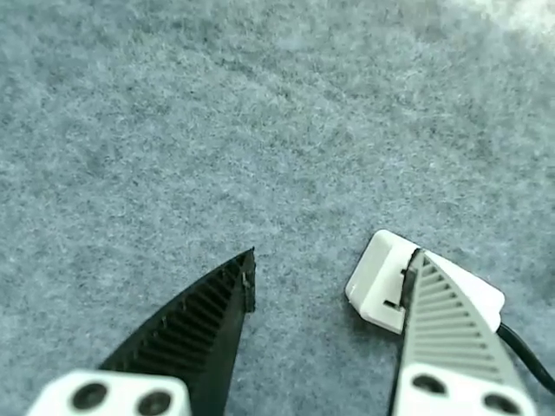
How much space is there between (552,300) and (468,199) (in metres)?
0.05

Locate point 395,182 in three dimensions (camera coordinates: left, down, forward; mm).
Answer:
(-41, -9, 136)

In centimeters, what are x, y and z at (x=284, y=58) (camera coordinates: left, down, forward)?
(-0.2, -4.9, 12.7)

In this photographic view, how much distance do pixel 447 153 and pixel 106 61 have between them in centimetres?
11.7

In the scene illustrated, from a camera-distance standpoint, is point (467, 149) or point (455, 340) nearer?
point (455, 340)

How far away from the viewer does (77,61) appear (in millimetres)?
125

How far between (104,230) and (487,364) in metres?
0.12

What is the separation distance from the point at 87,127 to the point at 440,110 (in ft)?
0.38

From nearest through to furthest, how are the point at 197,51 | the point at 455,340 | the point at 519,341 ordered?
the point at 455,340 → the point at 197,51 → the point at 519,341

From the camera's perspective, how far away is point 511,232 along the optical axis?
5.56 inches

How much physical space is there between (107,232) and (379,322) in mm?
97

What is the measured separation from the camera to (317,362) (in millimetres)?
149

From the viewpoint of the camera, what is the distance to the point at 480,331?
3.55 inches

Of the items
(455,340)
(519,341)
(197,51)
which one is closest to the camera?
(455,340)

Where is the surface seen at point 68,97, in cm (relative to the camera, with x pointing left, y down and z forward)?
(6.7, -3.6, 12.7)

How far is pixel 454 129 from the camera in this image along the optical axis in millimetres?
133

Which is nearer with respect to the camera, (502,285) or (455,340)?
(455,340)

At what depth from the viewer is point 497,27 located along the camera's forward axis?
0.13 meters

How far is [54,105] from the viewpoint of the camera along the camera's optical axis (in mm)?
127

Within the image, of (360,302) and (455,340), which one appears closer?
(455,340)

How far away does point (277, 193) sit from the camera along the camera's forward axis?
0.14 meters

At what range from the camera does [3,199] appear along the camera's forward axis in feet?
0.43

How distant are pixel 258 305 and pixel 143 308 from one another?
1.64 inches
